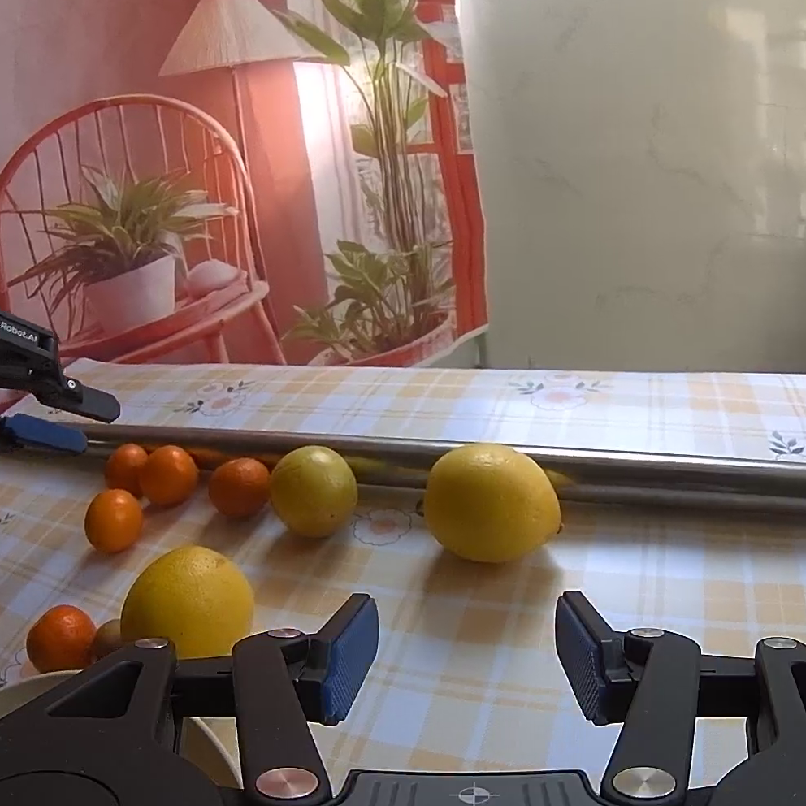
Q1. With focus locked on the oranges, does the orange at <61, 637> sit in front of the focus or behind the focus?
A: in front of the focus B: behind the focus
A1. A

Q2. Which of the oranges or the orange at <61, 637> could the wrist camera touch with a longer straight move?
A: the oranges B: the orange
A2. A

